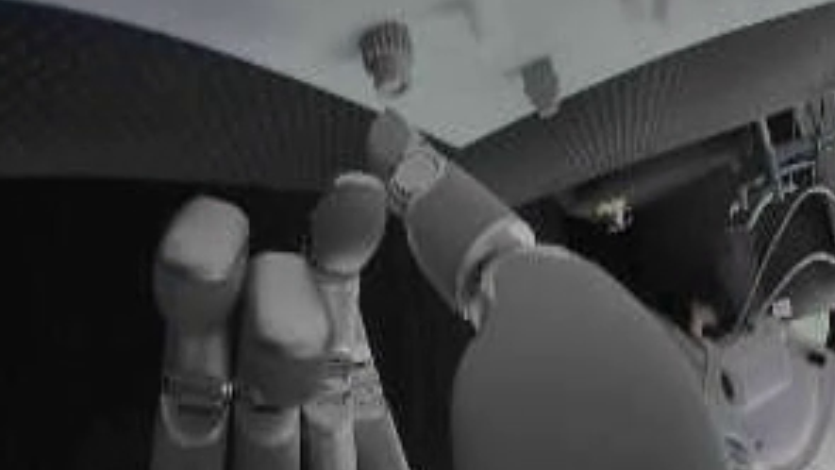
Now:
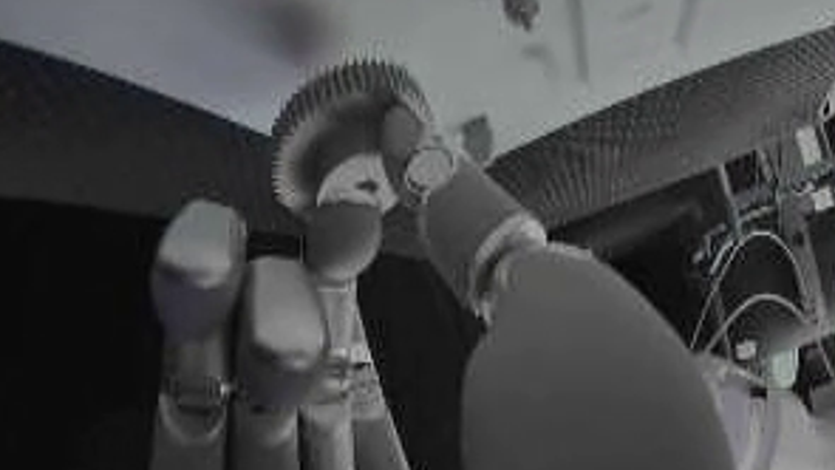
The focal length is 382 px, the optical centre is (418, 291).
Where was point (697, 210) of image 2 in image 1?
[735, 162]
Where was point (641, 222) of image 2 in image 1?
[679, 171]
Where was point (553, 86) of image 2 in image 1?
[628, 25]
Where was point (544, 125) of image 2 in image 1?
[609, 69]
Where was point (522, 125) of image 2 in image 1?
[589, 68]
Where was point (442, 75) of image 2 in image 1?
[513, 7]
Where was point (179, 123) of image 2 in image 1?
[207, 69]
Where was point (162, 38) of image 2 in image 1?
out of view
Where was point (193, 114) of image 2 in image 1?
[224, 57]
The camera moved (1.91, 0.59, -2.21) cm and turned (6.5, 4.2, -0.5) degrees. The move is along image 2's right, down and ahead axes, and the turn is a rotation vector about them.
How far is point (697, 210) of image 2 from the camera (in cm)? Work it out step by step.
Match in image 1: (735, 162)
Lens distortion: too large to triangulate
Estimated depth ≈ 114.4 cm
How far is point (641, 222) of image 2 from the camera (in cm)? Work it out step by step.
Match in image 1: (679, 171)
Lens distortion: too large to triangulate
Estimated depth ≈ 123.4 cm
